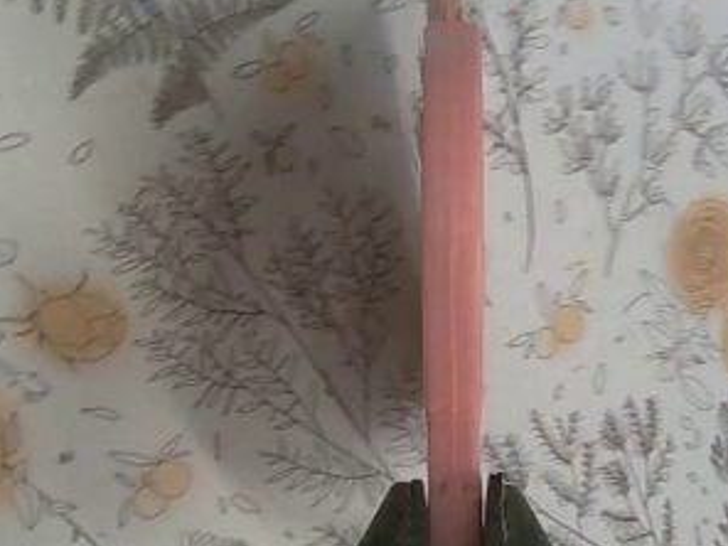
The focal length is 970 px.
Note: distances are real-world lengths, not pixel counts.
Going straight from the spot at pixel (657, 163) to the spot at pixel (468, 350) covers 19 centimeters.
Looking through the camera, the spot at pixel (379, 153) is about 27 centimeters away.
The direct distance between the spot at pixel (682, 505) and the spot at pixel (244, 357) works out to 18 centimeters.
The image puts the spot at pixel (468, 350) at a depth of 15 centimeters.
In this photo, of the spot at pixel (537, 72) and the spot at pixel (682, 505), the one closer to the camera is the spot at pixel (537, 72).
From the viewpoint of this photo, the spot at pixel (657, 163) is 31 centimeters away.
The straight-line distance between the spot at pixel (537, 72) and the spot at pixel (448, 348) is 16 centimeters.
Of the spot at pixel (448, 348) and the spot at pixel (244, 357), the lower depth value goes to the spot at pixel (448, 348).
